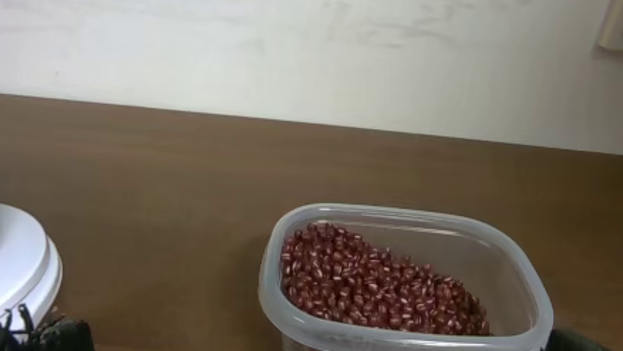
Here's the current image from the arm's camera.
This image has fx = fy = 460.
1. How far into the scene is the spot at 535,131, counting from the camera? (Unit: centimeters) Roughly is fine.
62 cm
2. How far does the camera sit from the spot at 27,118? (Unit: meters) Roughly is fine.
0.57 m
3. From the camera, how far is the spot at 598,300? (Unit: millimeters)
361 mm
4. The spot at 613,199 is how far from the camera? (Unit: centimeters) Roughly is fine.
51 cm
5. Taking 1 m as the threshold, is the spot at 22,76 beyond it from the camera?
no
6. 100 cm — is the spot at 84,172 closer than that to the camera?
yes
